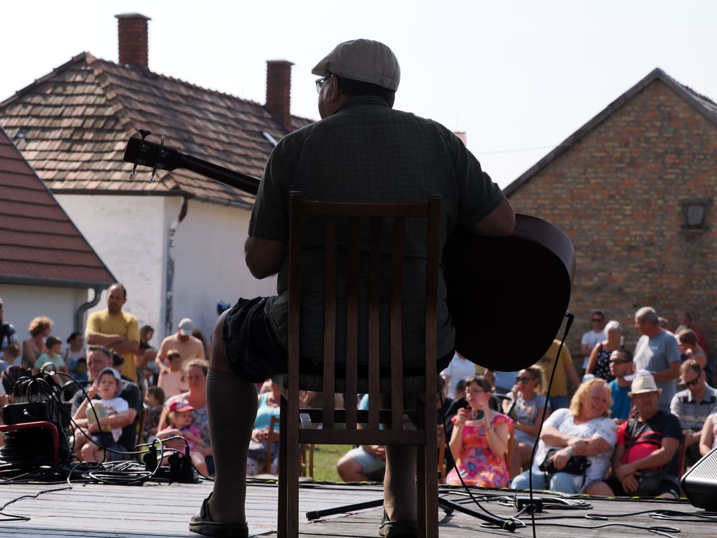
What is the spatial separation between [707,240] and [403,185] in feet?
119

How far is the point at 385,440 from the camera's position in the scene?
21.0ft

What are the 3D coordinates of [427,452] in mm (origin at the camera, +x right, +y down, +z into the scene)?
(206, 547, 6384)

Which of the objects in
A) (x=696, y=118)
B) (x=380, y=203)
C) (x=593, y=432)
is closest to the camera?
(x=380, y=203)

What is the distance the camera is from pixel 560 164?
144 feet

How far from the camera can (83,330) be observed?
112ft

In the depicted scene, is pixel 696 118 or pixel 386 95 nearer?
pixel 386 95

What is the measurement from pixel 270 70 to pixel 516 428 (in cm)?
3815

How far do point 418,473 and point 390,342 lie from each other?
577 mm

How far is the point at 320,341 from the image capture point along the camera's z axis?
6.51 meters

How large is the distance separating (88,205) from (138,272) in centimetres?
169

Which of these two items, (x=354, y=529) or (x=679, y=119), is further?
(x=679, y=119)

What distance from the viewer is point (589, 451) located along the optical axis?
47.6ft

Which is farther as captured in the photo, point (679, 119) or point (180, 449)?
point (679, 119)

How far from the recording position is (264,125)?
52.4m

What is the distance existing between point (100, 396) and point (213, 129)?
102ft

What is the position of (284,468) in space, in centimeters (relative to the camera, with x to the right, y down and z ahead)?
(-24, 64, 691)

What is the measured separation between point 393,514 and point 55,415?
446cm

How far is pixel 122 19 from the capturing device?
1849 inches

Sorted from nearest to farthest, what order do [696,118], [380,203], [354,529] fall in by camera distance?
1. [380,203]
2. [354,529]
3. [696,118]

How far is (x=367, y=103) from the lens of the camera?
22.6ft

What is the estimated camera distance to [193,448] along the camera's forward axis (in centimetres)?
1638

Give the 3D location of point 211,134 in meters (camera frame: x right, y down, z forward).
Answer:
(-3.26, -2.97, 47.42)
